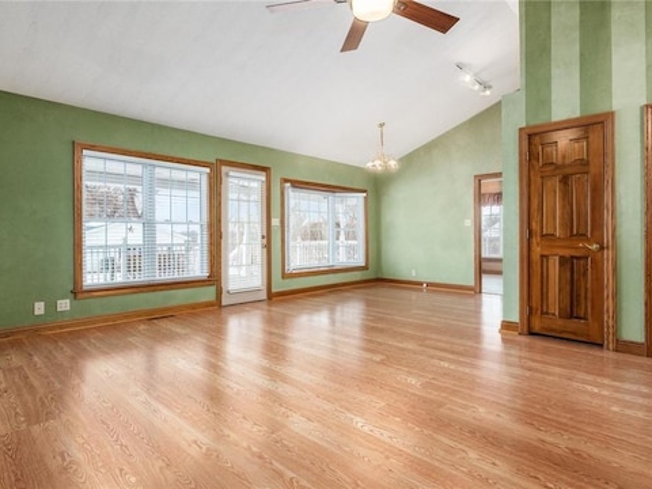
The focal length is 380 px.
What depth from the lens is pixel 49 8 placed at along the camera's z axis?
3.02 metres

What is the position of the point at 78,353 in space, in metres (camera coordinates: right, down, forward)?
(-2.21, 0.97, 3.26)

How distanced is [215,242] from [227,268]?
45 centimetres

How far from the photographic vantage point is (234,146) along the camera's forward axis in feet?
18.8

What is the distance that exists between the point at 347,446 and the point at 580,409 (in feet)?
4.74

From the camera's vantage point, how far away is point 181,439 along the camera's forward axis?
1.87 m

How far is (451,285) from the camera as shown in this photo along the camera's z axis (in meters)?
7.14

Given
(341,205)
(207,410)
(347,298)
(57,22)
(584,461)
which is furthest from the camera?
(341,205)

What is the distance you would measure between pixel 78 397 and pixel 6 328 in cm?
221

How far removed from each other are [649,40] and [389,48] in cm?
242

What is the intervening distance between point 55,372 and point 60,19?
293cm

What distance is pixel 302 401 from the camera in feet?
7.67

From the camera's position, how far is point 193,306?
5.25 m

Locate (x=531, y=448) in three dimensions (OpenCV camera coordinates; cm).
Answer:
(97, 97, 184)

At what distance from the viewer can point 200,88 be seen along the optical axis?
14.5ft

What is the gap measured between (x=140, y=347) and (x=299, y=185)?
408cm

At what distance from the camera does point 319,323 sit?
4481 millimetres

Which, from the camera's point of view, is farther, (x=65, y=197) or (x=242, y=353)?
(x=65, y=197)

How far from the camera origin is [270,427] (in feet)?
6.58

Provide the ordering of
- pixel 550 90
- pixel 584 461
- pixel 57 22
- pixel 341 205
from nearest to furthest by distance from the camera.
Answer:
pixel 584 461 < pixel 57 22 < pixel 550 90 < pixel 341 205

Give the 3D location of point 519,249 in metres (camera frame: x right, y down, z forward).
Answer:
(2.01, 0.05, 4.03)
